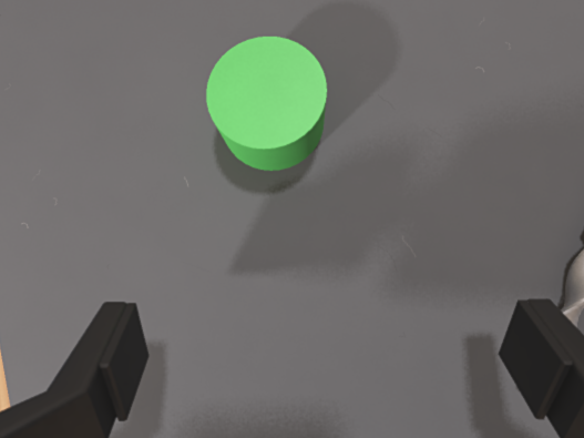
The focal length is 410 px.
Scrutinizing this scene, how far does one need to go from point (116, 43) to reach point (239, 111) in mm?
67

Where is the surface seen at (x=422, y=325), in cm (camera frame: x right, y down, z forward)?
(4.0, 3.2, 12.7)

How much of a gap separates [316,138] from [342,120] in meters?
0.016

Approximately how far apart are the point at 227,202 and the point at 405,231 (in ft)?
0.192

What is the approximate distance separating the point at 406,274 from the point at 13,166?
0.140m

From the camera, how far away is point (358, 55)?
0.142 metres

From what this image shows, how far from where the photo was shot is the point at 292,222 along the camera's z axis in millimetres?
134

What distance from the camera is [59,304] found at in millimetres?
133

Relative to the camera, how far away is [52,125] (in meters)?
0.143

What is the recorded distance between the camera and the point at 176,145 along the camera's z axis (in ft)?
0.460

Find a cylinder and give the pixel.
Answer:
(268, 102)

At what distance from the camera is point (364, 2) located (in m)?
0.146

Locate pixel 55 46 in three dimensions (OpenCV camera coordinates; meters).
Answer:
(-0.088, -0.065, 0.149)

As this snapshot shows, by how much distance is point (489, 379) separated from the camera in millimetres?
124

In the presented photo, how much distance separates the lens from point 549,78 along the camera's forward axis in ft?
0.453
